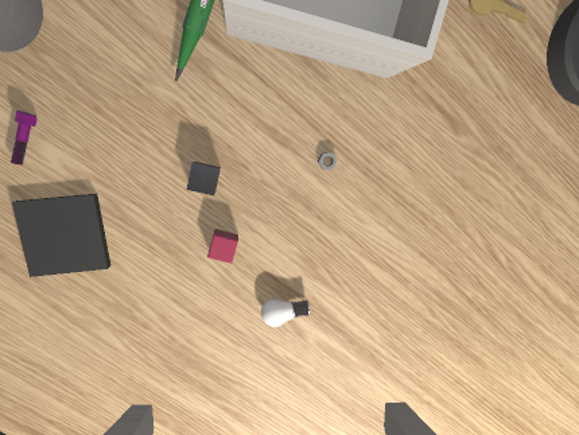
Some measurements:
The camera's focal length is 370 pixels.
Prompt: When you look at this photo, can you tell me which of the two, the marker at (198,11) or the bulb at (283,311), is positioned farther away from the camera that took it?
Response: It would be the bulb.

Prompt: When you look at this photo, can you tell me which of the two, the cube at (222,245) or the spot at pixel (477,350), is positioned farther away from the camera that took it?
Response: It would be the spot at pixel (477,350).

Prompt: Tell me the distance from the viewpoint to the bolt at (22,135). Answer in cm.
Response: I'd say 25.8 cm.

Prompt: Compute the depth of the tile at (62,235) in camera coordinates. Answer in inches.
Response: Somewhere near 10.9 in.

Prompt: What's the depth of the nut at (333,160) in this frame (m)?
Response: Its depth is about 0.294 m.

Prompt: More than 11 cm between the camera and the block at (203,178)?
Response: yes

